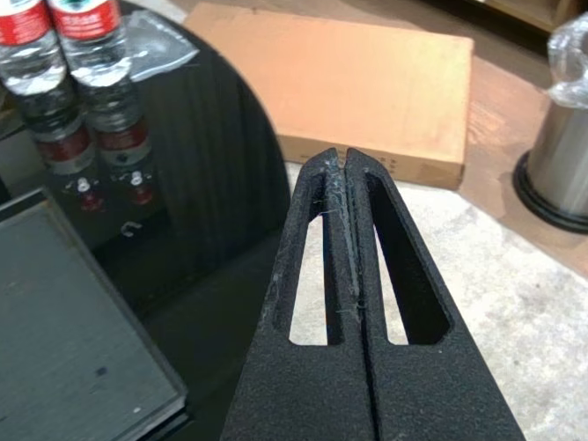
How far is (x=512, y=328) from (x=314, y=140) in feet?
1.62

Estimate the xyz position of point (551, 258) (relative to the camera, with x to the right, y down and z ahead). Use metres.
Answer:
(0.454, 0.068, 1.023)

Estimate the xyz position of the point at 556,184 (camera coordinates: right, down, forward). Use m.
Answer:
(0.477, -0.065, 1.047)

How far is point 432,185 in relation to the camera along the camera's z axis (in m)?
1.14

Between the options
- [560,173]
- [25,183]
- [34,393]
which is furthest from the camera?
[560,173]

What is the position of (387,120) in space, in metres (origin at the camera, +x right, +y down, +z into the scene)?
(0.189, -0.203, 1.173)

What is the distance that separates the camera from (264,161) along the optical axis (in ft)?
1.75

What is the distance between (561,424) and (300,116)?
71.6 cm

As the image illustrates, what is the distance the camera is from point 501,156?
121.2 centimetres

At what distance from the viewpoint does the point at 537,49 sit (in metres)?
1.48

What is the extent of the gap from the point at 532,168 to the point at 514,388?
0.45 m

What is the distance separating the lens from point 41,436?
0.36 m

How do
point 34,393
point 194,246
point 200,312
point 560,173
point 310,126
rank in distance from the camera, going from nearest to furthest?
point 34,393 → point 200,312 → point 194,246 → point 560,173 → point 310,126

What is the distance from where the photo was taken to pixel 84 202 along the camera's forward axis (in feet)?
1.64

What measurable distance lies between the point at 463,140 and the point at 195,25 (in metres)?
0.72

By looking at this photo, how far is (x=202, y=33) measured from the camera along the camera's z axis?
54.68 inches

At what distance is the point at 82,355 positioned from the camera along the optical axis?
397 mm

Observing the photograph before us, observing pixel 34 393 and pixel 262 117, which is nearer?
pixel 34 393

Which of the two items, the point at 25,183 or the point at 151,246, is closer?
the point at 151,246

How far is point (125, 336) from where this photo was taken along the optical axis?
40.7 centimetres

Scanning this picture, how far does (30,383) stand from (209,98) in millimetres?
333

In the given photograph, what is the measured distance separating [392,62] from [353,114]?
22.1 centimetres

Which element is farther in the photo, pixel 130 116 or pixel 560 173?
pixel 560 173
